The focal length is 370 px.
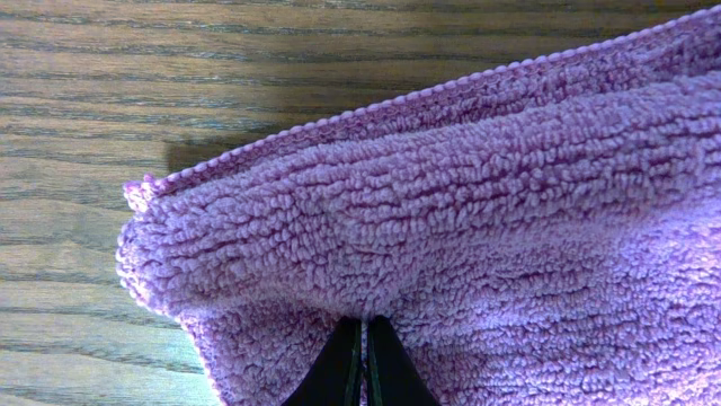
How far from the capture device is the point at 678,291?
0.085 m

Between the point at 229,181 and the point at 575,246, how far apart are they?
0.075 metres

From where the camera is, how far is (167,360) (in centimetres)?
10.1

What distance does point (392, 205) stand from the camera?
2.66 inches

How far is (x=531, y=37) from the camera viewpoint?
8.2 cm

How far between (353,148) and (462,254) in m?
0.032

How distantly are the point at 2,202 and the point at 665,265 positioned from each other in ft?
0.535

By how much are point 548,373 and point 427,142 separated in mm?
65

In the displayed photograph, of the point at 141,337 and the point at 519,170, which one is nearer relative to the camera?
the point at 519,170

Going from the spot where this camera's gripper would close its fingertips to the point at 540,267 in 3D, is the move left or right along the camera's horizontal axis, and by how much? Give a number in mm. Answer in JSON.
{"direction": "right", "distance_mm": 41}

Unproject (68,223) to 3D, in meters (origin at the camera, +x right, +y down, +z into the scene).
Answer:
(-0.077, 0.005, 0.094)

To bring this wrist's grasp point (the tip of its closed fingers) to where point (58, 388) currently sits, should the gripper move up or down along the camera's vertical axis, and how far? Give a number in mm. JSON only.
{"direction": "down", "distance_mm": 19}

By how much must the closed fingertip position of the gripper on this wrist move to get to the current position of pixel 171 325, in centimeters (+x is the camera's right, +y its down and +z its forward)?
(-5.1, -0.1, 0.4)

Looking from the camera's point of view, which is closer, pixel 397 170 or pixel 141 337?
pixel 397 170

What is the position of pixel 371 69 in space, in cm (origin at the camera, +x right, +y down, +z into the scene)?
(0.2, -3.1, 8.4)

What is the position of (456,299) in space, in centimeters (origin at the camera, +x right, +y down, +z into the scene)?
(2.1, 2.2, 8.4)

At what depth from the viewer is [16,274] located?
0.097 m

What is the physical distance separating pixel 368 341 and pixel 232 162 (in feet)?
0.165

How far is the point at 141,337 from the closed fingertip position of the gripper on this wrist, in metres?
0.061

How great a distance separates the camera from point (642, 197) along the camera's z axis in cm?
6.7

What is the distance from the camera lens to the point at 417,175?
69 mm

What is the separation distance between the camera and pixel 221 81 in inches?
3.37

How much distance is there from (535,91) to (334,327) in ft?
0.227

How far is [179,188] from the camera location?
0.260ft
